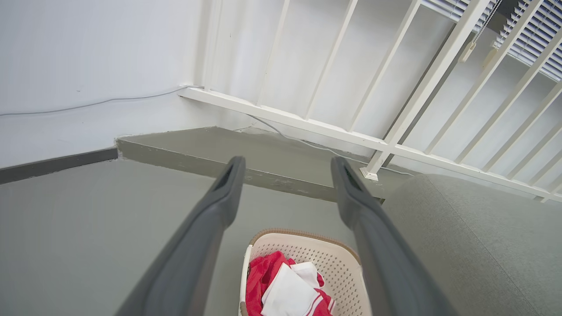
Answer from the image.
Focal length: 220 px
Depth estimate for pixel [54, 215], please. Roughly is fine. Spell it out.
five hundred four millimetres
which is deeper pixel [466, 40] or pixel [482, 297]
pixel [466, 40]
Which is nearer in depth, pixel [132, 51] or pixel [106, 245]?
pixel [106, 245]
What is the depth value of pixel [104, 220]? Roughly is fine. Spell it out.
five hundred thirty-six millimetres
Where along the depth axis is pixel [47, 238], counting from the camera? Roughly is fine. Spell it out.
four hundred fifty-seven millimetres
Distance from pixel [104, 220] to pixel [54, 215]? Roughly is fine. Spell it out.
one hundred eighteen millimetres
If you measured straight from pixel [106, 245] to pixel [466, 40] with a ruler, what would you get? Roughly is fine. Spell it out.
one thousand three hundred nine millimetres
